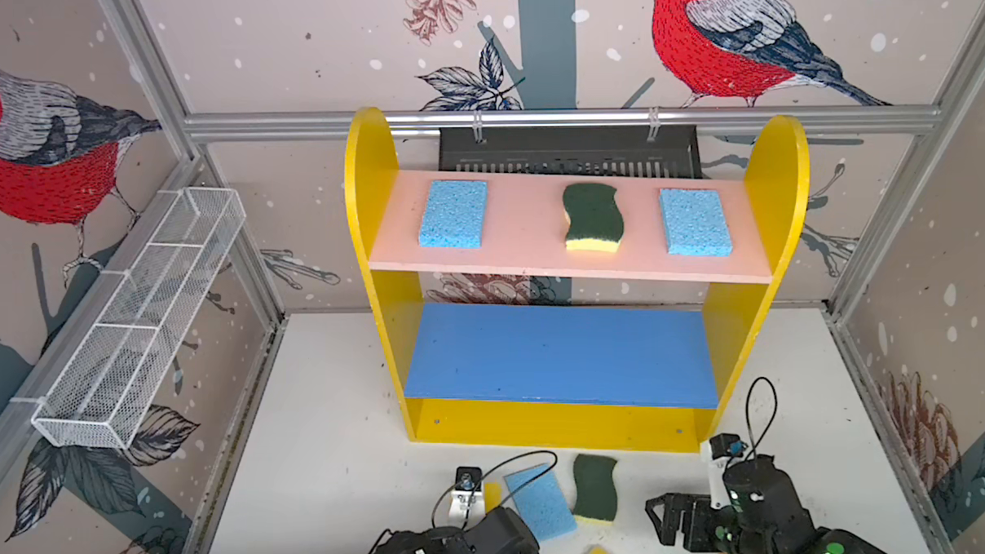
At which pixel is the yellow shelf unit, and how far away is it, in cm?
(594, 374), 94.2 cm
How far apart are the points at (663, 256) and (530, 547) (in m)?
0.381
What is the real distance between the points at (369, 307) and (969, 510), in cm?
94.5
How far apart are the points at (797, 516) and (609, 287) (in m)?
0.709
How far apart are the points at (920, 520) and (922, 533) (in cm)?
3.4
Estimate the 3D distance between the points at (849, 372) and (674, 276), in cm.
62.2
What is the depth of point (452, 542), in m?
0.612
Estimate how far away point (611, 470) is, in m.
0.971
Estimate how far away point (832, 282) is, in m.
1.231
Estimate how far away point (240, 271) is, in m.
1.156
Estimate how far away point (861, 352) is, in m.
1.204
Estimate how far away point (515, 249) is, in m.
0.737
